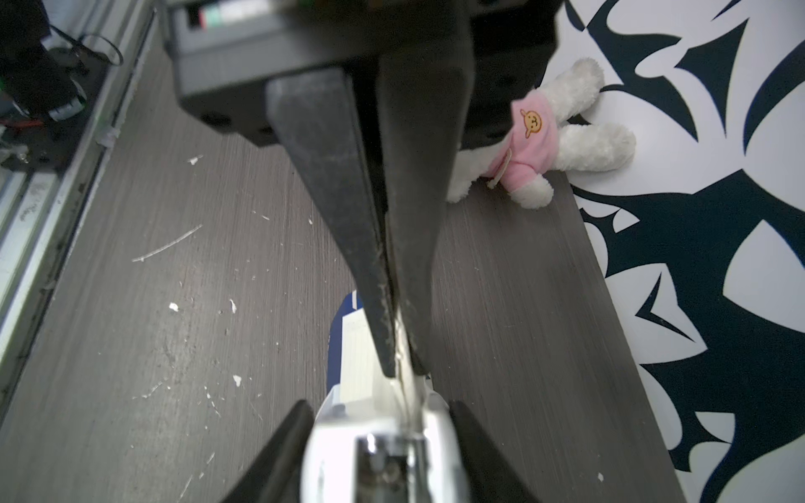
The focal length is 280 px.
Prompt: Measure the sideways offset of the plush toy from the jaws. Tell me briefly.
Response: My estimate is 8.5 in to the right.

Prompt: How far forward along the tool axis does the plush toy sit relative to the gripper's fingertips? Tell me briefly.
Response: About 14.6 in, forward only.

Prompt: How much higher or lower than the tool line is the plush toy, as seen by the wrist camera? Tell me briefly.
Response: Target offset 1.3 in up.

